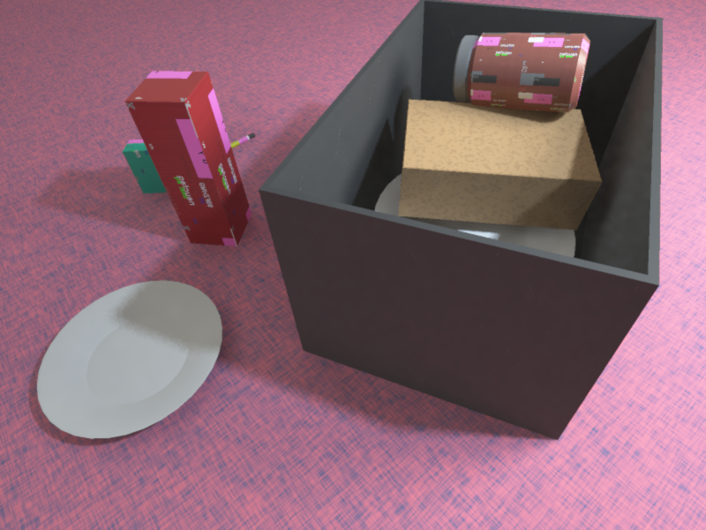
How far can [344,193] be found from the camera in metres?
0.48

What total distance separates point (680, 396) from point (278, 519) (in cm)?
38.5

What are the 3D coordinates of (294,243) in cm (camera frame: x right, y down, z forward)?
(-4.6, -1.7, 37.0)

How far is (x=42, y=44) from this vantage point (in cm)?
112.4

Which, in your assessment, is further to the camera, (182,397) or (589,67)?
(589,67)

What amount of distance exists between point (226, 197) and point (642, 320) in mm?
490

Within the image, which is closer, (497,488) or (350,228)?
(350,228)

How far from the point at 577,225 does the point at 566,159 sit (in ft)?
0.23

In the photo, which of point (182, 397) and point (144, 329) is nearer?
point (182, 397)

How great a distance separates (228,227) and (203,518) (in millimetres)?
327

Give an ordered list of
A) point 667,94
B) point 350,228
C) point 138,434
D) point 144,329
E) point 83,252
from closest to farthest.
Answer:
point 350,228, point 138,434, point 144,329, point 83,252, point 667,94

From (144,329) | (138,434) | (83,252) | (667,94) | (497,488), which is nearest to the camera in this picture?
(497,488)

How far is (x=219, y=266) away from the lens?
1.954ft

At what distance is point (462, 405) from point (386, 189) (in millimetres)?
240

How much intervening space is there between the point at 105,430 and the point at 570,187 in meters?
0.49

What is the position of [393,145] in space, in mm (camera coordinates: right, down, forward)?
(51, -151, 593)

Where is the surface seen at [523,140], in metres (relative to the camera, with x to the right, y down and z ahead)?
(0.169, -0.123, 0.465)

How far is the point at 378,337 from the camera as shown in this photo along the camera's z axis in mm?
421

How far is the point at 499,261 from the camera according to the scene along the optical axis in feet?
0.97

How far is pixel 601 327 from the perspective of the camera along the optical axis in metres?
0.30

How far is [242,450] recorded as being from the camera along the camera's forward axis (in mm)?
436

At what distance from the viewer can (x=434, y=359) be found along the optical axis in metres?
0.41

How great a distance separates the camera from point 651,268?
0.876 ft
